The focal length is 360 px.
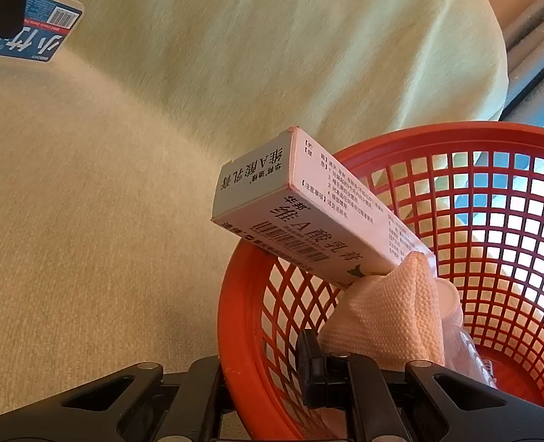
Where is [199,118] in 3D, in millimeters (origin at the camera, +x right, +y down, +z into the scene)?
(-89, -128, 415)

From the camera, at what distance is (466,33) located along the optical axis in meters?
0.375

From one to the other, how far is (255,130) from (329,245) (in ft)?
1.151

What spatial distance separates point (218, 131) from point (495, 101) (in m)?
0.396

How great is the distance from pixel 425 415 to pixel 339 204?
6.0cm

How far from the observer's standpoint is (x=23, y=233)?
14.3 centimetres

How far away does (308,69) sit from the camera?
40.1cm

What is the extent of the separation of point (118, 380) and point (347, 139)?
425 mm

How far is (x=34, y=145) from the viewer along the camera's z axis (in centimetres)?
19.1

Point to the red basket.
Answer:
(528, 187)

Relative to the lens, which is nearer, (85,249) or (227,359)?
(227,359)

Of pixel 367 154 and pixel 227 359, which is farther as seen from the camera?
pixel 367 154

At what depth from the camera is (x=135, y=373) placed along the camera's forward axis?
0.075 meters

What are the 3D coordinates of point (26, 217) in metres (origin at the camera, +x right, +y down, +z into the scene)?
(-0.128, -0.005, 0.150)

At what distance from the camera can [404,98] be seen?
415 millimetres

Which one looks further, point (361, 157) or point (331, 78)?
point (331, 78)

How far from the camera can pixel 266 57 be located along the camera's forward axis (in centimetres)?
39.1

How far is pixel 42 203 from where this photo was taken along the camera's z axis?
16.6cm
